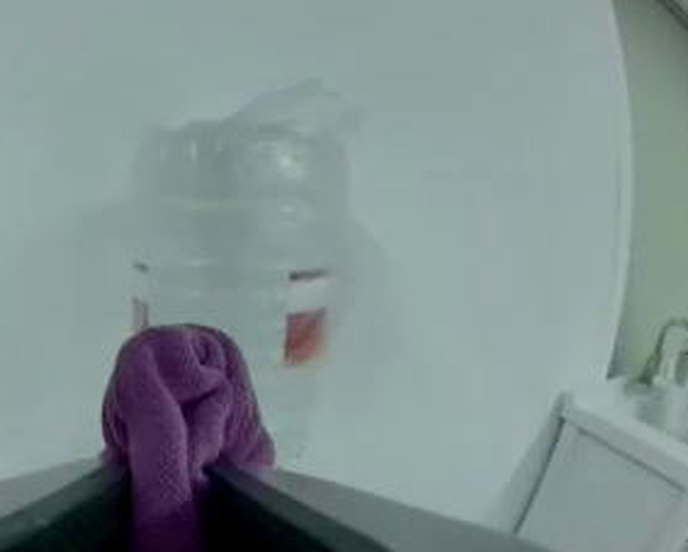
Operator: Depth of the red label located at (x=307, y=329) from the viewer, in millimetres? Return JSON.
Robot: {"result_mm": 433}
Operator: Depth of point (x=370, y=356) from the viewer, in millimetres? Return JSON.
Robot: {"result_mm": 848}
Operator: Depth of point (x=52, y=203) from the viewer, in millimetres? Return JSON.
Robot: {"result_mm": 531}
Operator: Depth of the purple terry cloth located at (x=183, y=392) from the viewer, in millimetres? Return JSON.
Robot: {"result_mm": 97}
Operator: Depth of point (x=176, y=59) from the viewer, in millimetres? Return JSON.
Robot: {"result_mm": 608}
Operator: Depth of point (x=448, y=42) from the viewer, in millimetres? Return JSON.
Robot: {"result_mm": 874}
